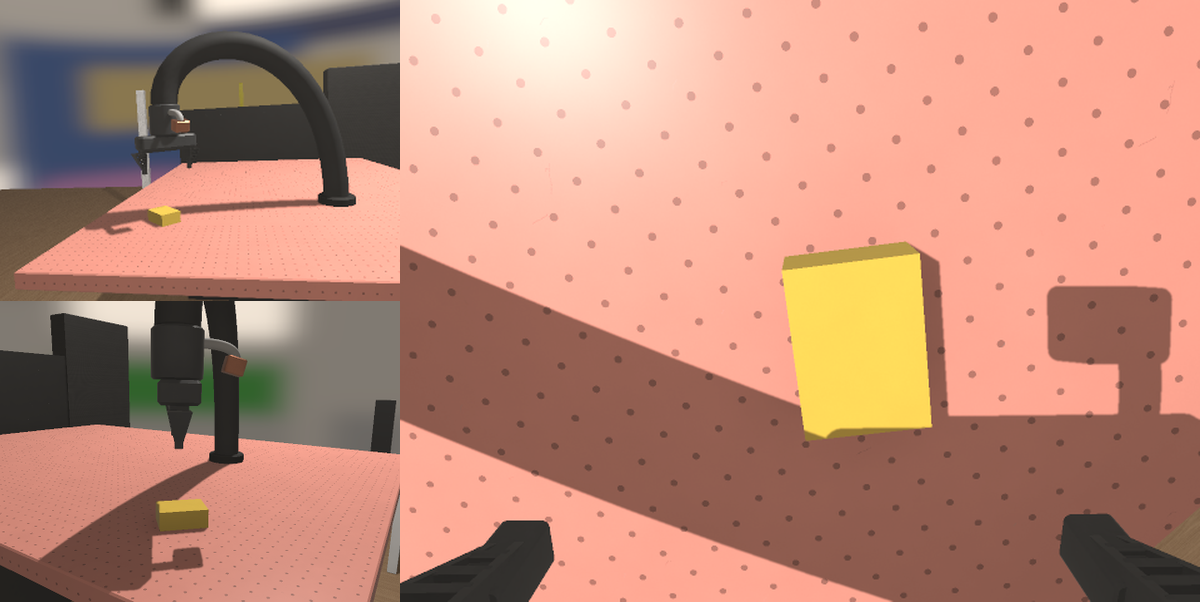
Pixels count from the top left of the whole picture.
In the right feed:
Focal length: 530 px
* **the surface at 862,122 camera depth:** 194 millimetres
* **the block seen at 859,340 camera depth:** 189 millimetres
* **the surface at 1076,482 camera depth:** 233 millimetres
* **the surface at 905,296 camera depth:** 184 millimetres
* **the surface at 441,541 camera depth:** 245 millimetres
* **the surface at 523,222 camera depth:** 205 millimetres
